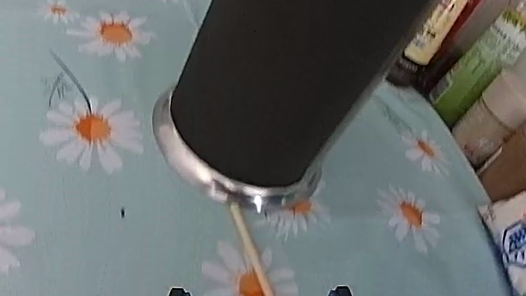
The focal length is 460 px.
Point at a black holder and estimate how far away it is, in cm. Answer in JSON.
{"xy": [307, 22], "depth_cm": 19.7}
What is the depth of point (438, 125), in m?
0.448
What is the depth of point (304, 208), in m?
0.297
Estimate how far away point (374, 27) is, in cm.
19.7
